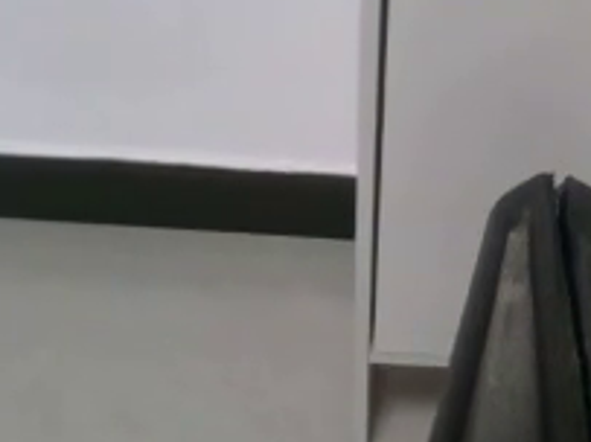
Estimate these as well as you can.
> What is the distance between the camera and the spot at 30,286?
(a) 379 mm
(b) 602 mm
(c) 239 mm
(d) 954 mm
d
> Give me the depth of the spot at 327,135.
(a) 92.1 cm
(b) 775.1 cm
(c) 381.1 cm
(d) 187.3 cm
a
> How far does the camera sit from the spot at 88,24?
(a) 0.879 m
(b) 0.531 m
a
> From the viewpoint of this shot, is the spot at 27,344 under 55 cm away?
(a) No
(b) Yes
a
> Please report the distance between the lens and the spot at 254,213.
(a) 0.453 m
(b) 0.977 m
b
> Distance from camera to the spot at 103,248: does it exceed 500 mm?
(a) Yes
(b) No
a
